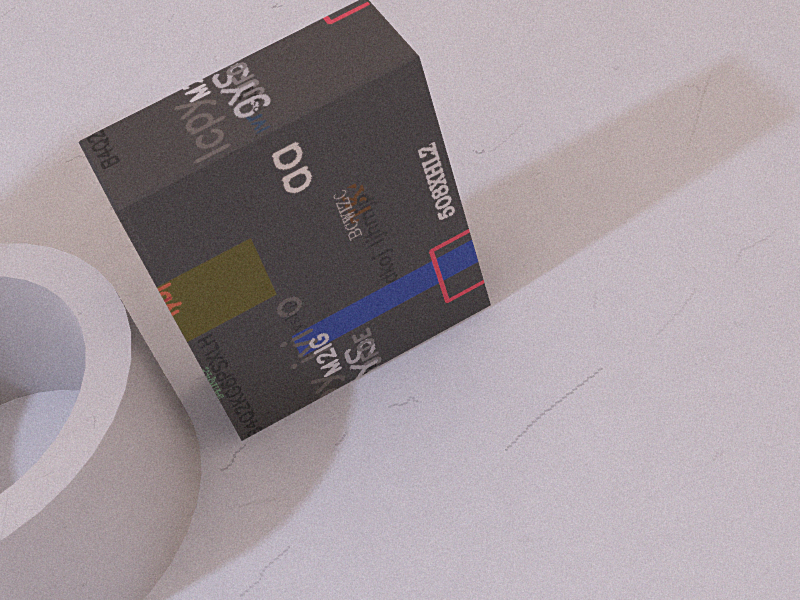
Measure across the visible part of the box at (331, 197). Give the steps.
Physical size ≈ 7.4 cm
Edge pixels: (159, 291), (442, 137)
Size in the image = sqrt((442 - 159)^2 + (291 - 137)^2) = 322 px
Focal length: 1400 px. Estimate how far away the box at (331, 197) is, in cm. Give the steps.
Distance from the camera = focal length * physical size / size in the image = 1400 * 7.4 / 322 = 32.2 cm
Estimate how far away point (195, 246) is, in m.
0.311
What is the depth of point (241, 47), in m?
0.469
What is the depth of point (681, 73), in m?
0.410
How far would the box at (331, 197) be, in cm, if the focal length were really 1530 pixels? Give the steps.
Distance from the camera = focal length * physical size / size in the image = 1530 * 7.4 / 322 = 35.2 cm
